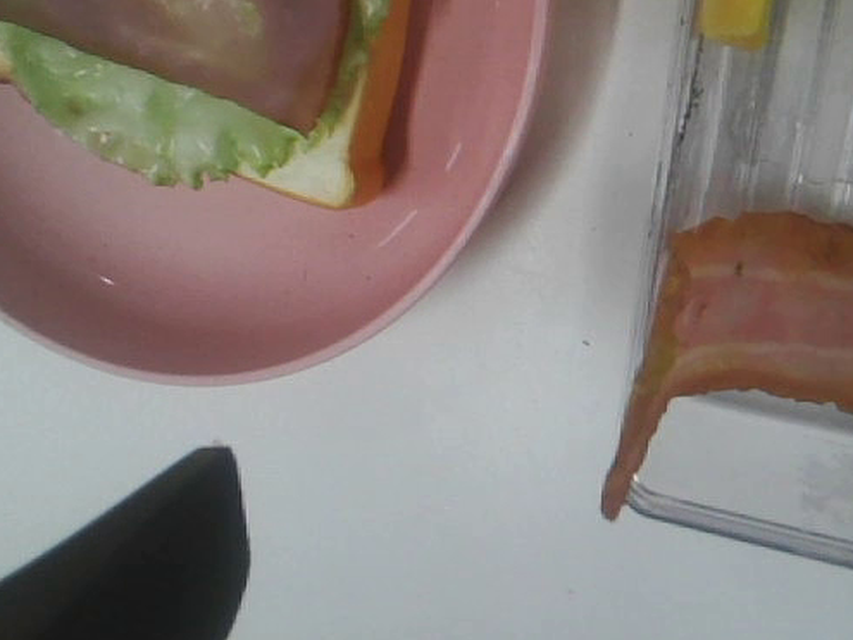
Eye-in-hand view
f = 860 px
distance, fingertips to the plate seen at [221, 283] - 15.5 cm
